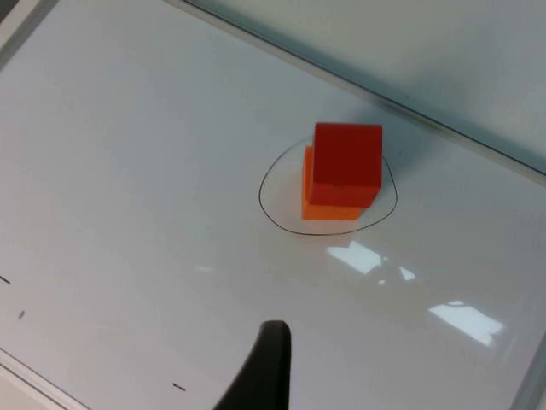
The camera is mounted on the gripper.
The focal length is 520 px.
Operator: Find the distance between pixel column 78, row 79 and the camera. Use inches. Round it. Digits only.
Robot: 22
Operator: How far into the scene is pixel column 418, row 319, counting from the camera? Use inches. Round it. Digits only.
Robot: 16
Operator: pixel column 304, row 333 vs pixel column 531, row 141, which is further away
Robot: pixel column 531, row 141
